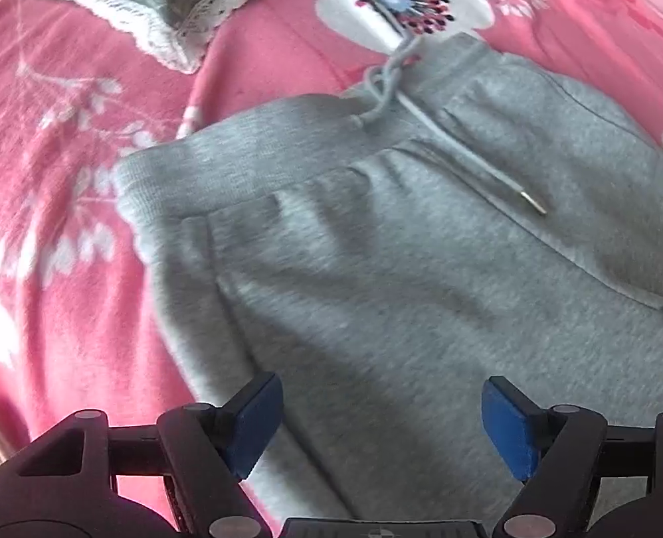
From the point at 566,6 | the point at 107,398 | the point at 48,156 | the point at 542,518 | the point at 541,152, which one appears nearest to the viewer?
the point at 542,518

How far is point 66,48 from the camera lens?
0.308 meters

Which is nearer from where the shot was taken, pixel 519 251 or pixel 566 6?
pixel 519 251

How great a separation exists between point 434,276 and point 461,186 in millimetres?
59

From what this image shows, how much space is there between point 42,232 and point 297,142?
0.143 meters

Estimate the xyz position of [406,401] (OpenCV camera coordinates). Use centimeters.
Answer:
(3.2, 5.8, 21.4)

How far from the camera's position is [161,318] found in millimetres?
185

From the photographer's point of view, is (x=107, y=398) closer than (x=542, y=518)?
No

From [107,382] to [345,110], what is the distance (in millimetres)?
191

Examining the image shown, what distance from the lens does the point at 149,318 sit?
8.63 inches

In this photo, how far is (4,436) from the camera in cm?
22.1

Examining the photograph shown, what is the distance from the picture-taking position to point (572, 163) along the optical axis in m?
0.337

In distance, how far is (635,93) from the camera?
1.468 feet

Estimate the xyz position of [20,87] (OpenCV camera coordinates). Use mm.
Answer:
(-216, -122, 278)

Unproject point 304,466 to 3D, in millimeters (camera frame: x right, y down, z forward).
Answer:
(-11, 73, 177)

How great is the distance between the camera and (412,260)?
0.244m

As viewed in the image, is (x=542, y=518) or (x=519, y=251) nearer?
(x=542, y=518)

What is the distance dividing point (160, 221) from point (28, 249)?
0.273ft

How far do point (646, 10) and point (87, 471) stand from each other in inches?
33.60

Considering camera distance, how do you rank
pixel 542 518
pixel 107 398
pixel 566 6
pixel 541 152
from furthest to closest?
pixel 566 6, pixel 541 152, pixel 107 398, pixel 542 518

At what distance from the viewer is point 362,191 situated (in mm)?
253

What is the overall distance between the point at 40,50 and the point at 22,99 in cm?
5.9

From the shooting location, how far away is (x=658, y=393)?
0.231 meters
